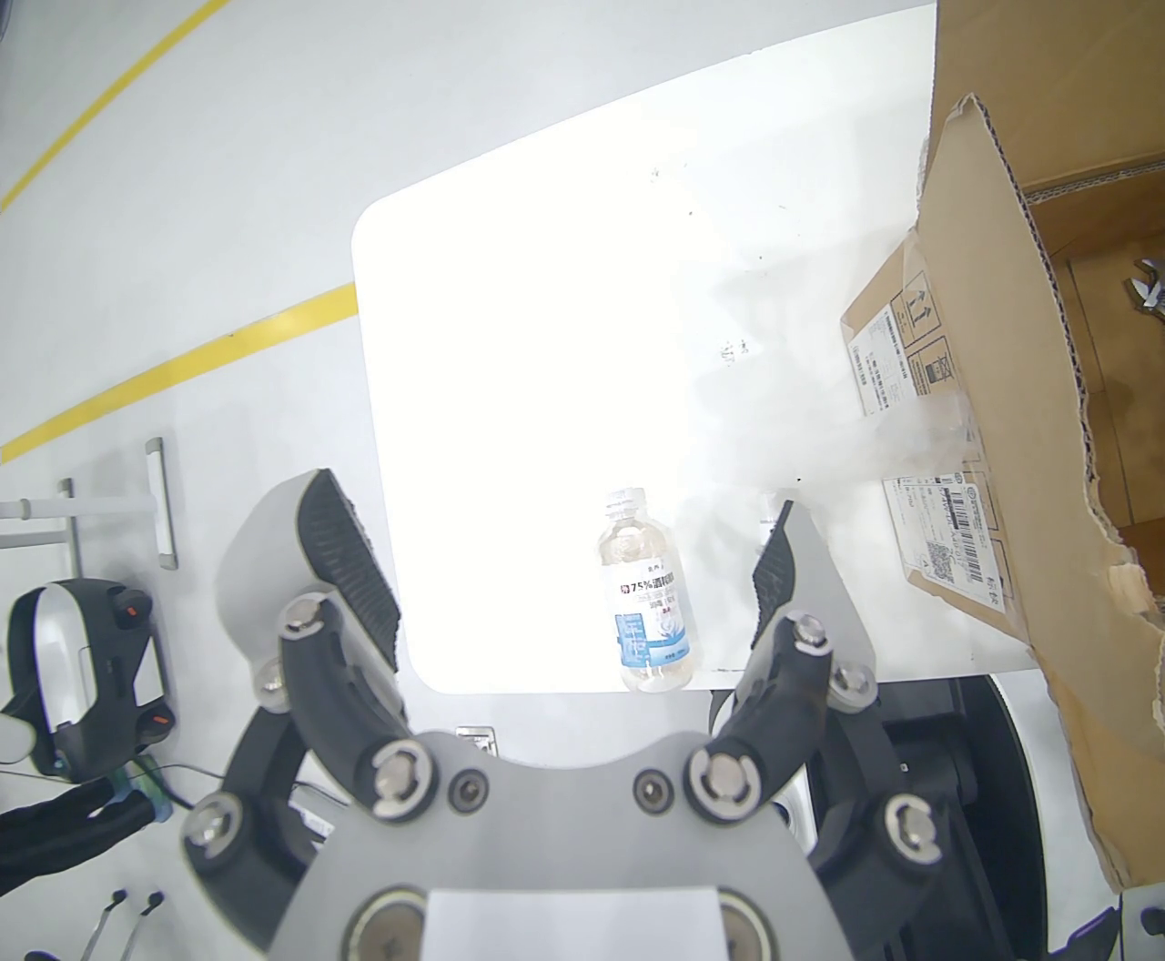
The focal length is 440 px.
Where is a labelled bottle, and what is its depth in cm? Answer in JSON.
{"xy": [644, 591], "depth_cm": 37.0}
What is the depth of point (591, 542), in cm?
44.6
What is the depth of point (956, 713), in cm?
65.5
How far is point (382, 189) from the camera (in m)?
1.29
